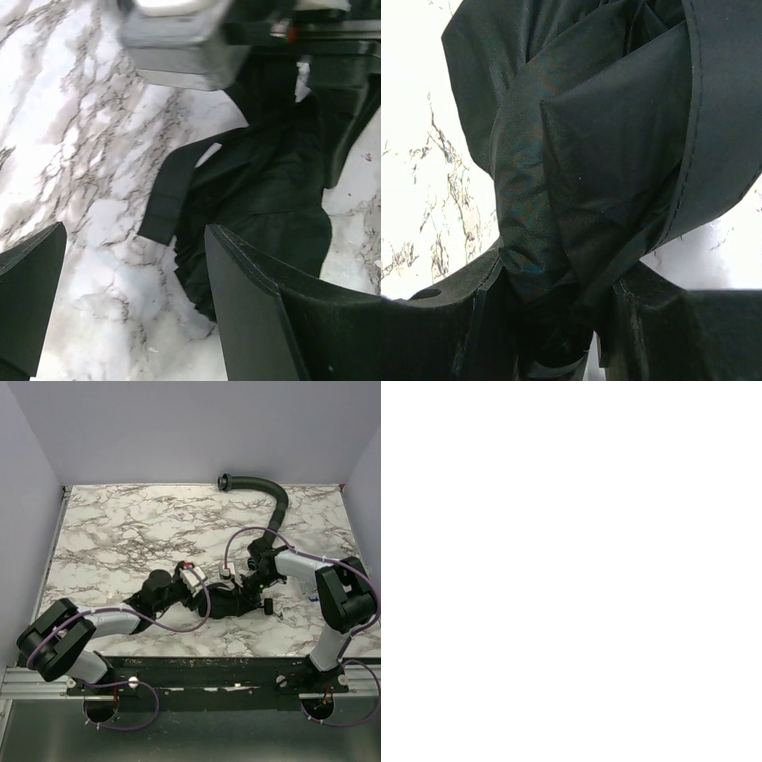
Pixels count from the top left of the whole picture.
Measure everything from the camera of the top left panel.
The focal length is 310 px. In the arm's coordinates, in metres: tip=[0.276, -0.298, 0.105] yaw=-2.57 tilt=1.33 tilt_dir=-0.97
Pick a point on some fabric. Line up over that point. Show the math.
Fabric: pixel (268, 198)
Going straight down, the gripper lands at: (157, 272)
Gap right in the image: about 0.070 m
Gap up in the image: about 0.026 m
Image right, in the arm's axes = (cos(yaw), sin(yaw)) = (cos(-2.57), sin(-2.57)) = (-0.841, -0.541)
Image up, in the arm's axes = (-sin(yaw), cos(yaw)) = (0.541, -0.841)
Move = gap right * image right + gap up * image up = 0.070 * (-0.841, -0.541) + 0.026 * (0.541, -0.841) = (-0.045, -0.060) m
Goal = tip + move = (0.276, -0.298) + (-0.045, -0.060) = (0.231, -0.358) m
Distance to move = sqrt((-0.045)^2 + (-0.060)^2) = 0.075 m
Already lined up (within 0.02 m)? 0.075 >= 0.02, so no
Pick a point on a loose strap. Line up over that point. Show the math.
Loose strap: pixel (168, 195)
Going straight down, the gripper lands at: (157, 272)
Gap right in the image: about 0.014 m
Gap up in the image: about 0.033 m
Image right, in the arm's axes = (cos(yaw), sin(yaw)) = (cos(-2.57), sin(-2.57)) = (-0.841, -0.541)
Image up, in the arm's axes = (-sin(yaw), cos(yaw)) = (0.541, -0.841)
Move = gap right * image right + gap up * image up = 0.014 * (-0.841, -0.541) + 0.033 * (0.541, -0.841) = (0.006, -0.035) m
Goal = tip + move = (0.276, -0.298) + (0.006, -0.035) = (0.282, -0.333) m
Distance to move = sqrt(0.006^2 + (-0.035)^2) = 0.036 m
Already lined up (within 0.02 m)? 0.036 >= 0.02, so no
